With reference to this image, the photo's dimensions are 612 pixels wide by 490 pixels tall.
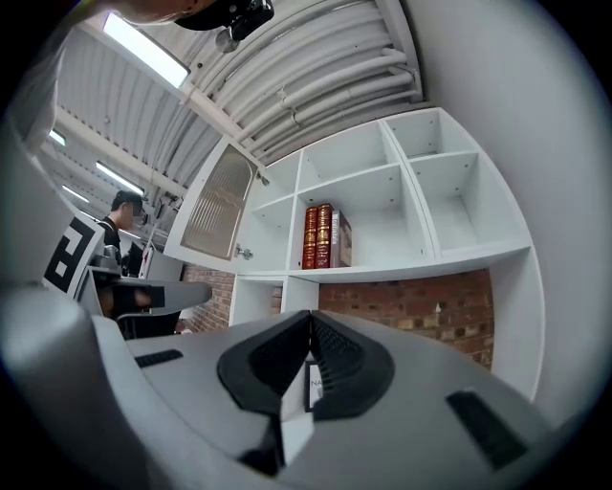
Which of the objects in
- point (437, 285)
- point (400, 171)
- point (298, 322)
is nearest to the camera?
point (298, 322)

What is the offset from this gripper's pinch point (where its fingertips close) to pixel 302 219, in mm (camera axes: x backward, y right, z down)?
(-461, -20, -142)

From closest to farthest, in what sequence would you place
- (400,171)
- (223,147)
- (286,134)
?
(400,171) < (223,147) < (286,134)

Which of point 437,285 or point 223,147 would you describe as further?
point 223,147

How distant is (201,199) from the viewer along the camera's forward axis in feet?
1.571

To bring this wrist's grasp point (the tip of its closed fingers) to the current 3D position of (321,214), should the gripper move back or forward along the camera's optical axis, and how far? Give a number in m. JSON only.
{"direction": "forward", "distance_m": 0.443}

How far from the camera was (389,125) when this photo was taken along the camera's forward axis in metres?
0.488

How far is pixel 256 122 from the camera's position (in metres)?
1.020

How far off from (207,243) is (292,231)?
1.086ft

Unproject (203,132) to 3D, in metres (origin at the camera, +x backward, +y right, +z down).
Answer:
(-1.369, -1.394, -1.439)

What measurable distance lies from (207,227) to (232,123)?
5.213 feet

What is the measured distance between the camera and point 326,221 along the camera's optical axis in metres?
0.530

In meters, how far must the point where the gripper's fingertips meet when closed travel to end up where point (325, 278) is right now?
0.374

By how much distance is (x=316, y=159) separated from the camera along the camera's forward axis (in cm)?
72.6

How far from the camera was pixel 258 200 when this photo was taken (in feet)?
2.441

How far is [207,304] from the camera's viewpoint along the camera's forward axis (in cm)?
118.9

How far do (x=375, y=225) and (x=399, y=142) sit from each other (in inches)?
17.28

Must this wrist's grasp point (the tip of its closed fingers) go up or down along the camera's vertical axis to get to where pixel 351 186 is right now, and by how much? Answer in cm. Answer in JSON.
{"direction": "up", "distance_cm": 25.6}

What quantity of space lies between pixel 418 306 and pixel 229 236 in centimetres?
82.0

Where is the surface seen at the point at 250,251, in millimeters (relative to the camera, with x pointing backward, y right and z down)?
(-650, -279, 43)

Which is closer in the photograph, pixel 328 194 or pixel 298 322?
pixel 298 322

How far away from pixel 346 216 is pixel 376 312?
44.8cm

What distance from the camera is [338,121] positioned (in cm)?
103.6

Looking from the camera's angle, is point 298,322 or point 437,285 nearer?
point 298,322

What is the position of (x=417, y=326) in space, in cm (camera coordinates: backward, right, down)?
(-43.2, 41.5, 32.6)

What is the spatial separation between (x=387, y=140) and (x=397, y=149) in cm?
8.6

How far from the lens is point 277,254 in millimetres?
806
